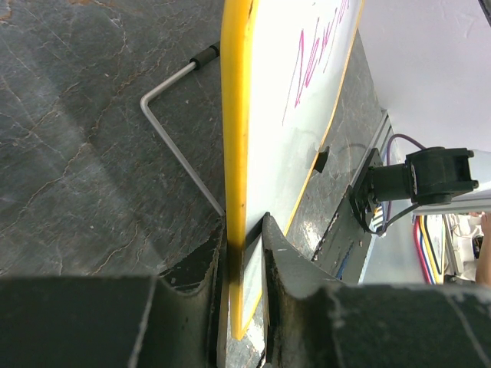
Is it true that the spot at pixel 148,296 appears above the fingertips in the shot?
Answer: no
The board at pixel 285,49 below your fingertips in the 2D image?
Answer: no
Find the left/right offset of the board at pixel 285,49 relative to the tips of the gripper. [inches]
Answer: right: 0.5 inches
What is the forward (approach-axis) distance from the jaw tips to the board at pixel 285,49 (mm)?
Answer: 10 millimeters
